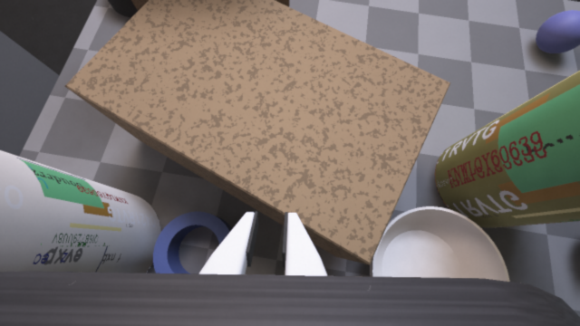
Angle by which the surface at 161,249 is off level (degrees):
0°
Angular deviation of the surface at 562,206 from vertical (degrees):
0°
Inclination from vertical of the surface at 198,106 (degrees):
90°
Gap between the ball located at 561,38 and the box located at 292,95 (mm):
158 mm
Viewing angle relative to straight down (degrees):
17°
